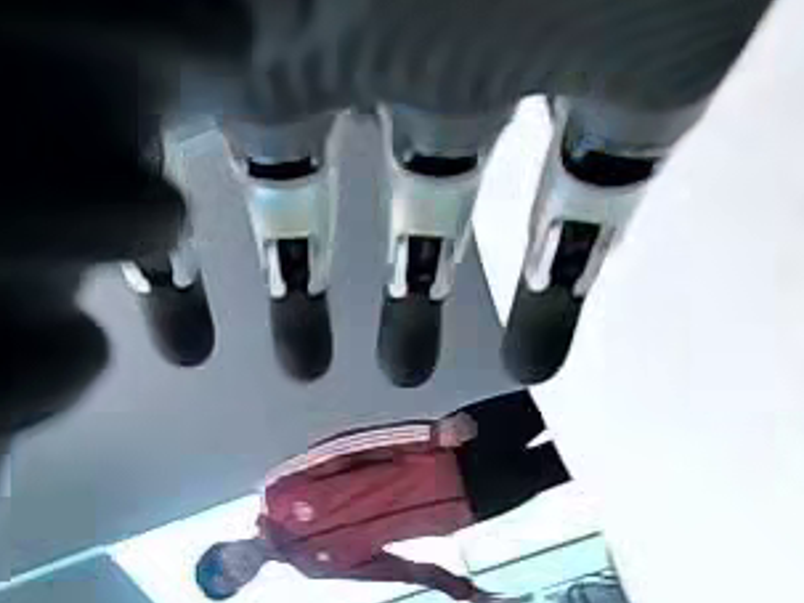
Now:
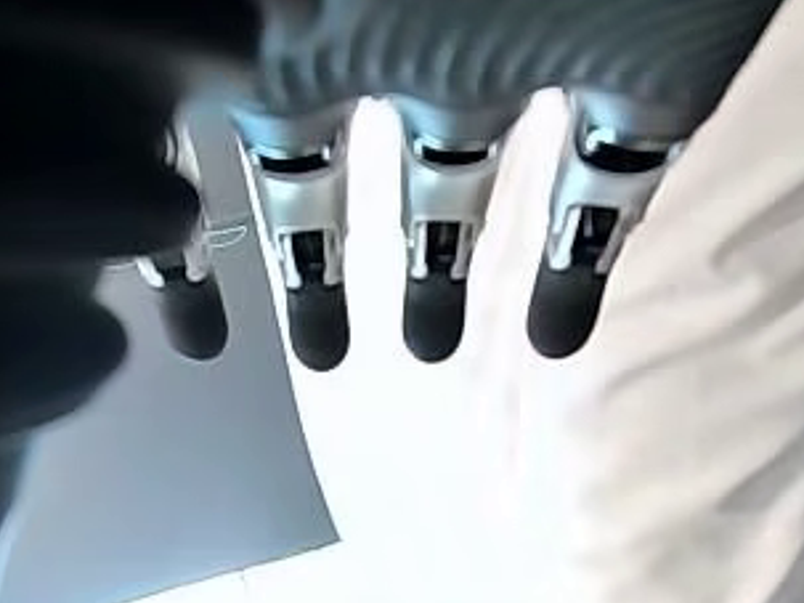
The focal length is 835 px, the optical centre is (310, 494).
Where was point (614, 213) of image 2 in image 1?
on the gripper
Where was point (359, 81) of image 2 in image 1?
on the gripper
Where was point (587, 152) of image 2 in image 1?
on the gripper
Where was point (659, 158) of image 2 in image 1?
on the gripper
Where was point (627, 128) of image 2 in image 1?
on the gripper
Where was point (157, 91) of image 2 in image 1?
on the gripper
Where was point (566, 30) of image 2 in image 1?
on the gripper
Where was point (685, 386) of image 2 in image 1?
out of view
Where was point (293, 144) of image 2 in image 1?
on the gripper
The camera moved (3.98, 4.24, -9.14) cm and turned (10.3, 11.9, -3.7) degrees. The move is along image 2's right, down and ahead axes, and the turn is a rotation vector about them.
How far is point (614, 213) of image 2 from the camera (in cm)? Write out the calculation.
Match in image 1: it moves with the camera, so can't triangulate
Depth ~ 13.2 cm
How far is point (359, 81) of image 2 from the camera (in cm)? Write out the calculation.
Match in image 1: it moves with the camera, so can't triangulate
Depth ~ 8.6 cm
